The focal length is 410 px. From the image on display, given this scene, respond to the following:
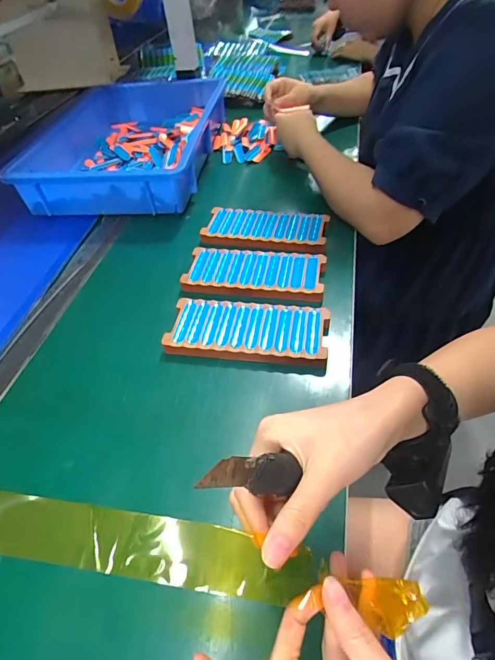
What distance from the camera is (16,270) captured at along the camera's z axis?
0.58 metres

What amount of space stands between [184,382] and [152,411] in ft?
0.14

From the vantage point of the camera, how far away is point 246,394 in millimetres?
410

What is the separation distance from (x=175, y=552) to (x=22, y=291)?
47.7 cm

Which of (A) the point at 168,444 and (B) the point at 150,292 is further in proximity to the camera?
(B) the point at 150,292

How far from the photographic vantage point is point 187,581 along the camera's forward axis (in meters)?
0.20

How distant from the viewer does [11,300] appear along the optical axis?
1.830 feet

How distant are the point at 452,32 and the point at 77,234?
1.873ft

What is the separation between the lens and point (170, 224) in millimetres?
630

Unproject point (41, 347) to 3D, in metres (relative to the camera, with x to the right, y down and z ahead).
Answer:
(-0.233, 0.020, 0.464)

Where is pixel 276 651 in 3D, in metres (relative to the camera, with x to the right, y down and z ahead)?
(0.015, 0.162, 0.206)

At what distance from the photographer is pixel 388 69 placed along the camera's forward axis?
0.70 m

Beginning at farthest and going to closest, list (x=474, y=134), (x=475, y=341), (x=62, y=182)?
1. (x=62, y=182)
2. (x=474, y=134)
3. (x=475, y=341)

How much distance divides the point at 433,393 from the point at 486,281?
57.1cm

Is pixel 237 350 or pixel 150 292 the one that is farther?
pixel 150 292

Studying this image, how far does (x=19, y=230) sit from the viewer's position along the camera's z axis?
0.64m

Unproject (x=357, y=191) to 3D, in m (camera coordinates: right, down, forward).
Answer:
(0.156, -0.197, 0.581)

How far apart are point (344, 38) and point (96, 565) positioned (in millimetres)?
1632

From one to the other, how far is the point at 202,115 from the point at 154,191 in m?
0.40

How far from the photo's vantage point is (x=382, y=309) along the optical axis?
753 millimetres

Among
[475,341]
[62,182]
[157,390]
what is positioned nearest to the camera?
[475,341]

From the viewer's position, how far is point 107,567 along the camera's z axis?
0.21 meters

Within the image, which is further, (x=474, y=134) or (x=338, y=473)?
(x=474, y=134)
